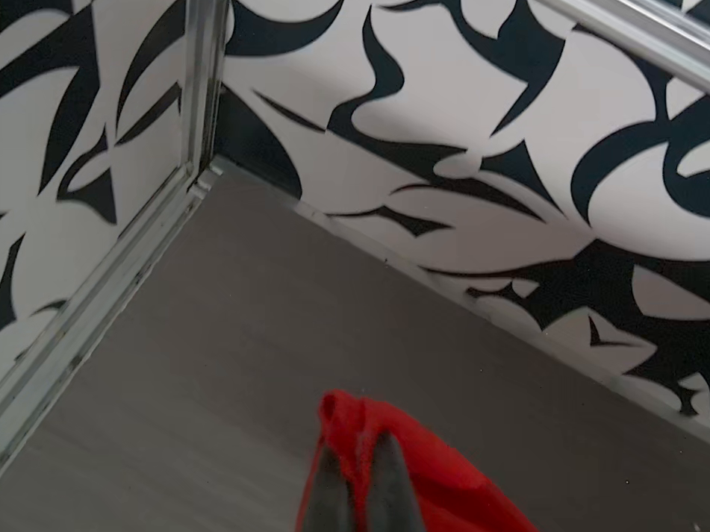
From this vantage point, how far off is pixel (334, 43)? Give it in centimetres. No need to be exact. Answer in a sentence.
Answer: Seen from the camera, pixel (334, 43) lies at a depth of 51 centimeters.
Estimate the camera's range to pixel (97, 301). Give it in centimetres. No need to be exact. Answer in a sentence.
Answer: Pixel (97, 301) has a depth from the camera of 56 centimeters.
In terms of distance from the camera, does pixel (418, 165) exceed pixel (86, 174)?
Answer: yep
How far into the scene is pixel (559, 108), counting from the camera? Give it in centimetres. No need to be exact. Answer in a sentence.
Answer: The range from the camera to pixel (559, 108) is 48 centimeters.
Give the depth of pixel (100, 511) relative to the camera. Give it in centimetres. No need to be exact. Answer in a sentence.
Answer: The range from the camera to pixel (100, 511) is 48 centimeters.
Let me know the depth of pixel (544, 76). Give it in centimetres. No need to be exact. Answer in a sentence.
Answer: Measured from the camera, pixel (544, 76) is 46 centimeters away.
